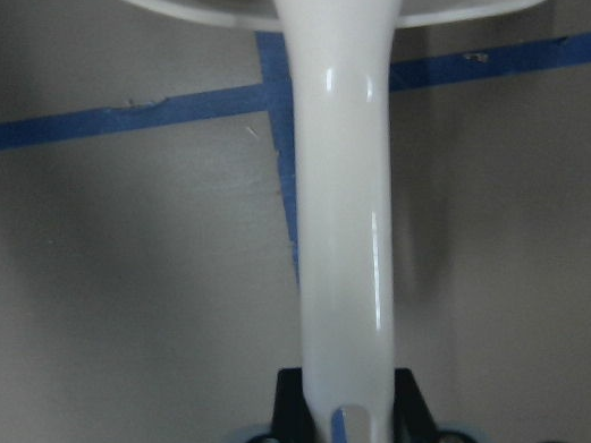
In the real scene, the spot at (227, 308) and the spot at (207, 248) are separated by 2.8 centimetres, point to point.
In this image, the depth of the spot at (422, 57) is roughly 18.2 centimetres.
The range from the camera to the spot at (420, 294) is 21.3 centimetres.
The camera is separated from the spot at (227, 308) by 22.3 centimetres.
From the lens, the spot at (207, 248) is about 21.4 centimetres away.
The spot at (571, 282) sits 20.6 centimetres from the camera.
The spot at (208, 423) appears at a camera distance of 24.4 centimetres.
